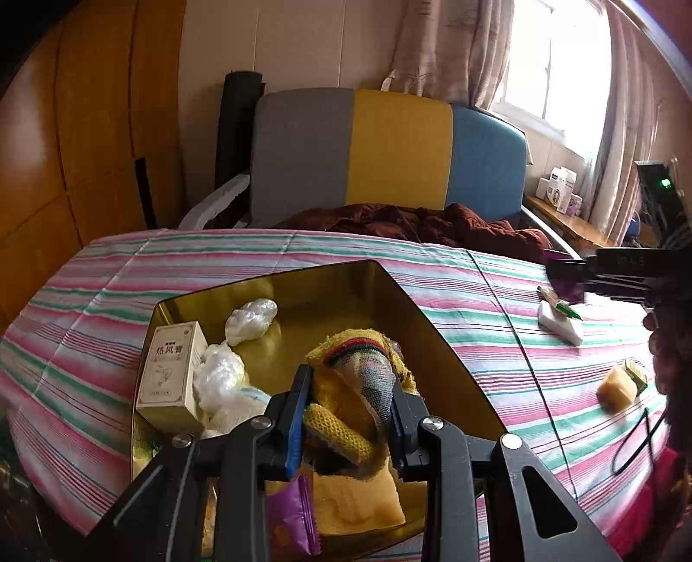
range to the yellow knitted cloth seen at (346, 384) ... 98 millimetres
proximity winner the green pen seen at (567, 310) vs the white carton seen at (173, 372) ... the white carton
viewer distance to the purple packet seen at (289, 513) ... 120 millimetres
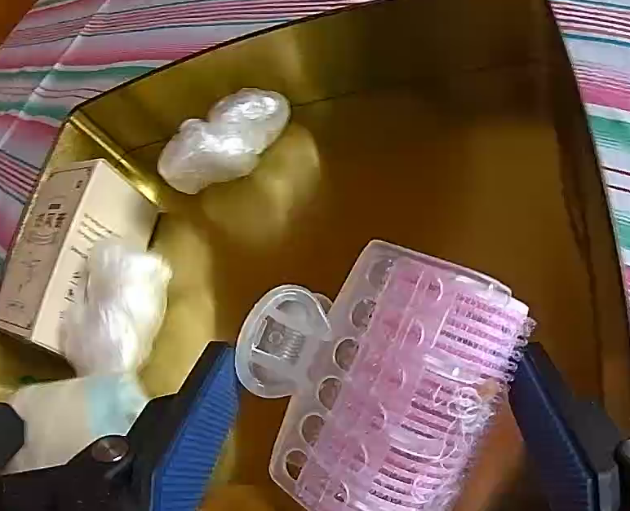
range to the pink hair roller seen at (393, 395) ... 101 millimetres
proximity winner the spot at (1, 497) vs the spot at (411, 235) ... the spot at (1, 497)
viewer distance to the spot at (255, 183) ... 247 millimetres
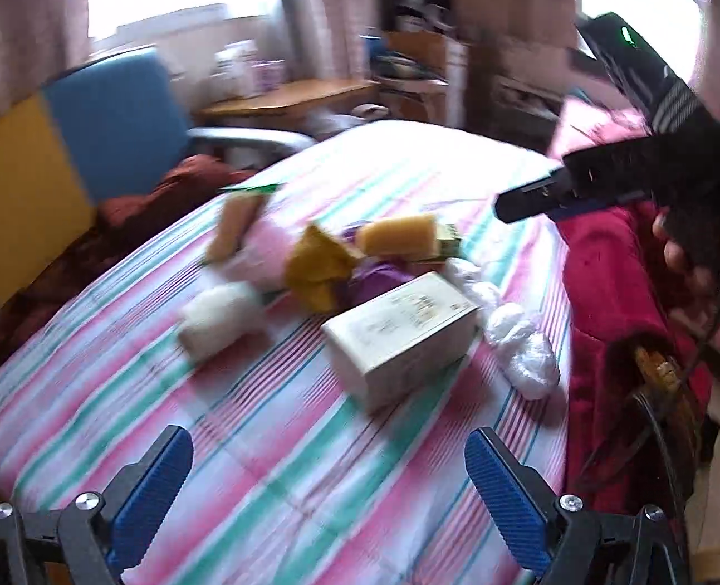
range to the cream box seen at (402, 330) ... 219 millimetres
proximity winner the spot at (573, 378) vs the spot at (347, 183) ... the spot at (573, 378)
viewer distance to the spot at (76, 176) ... 620 millimetres
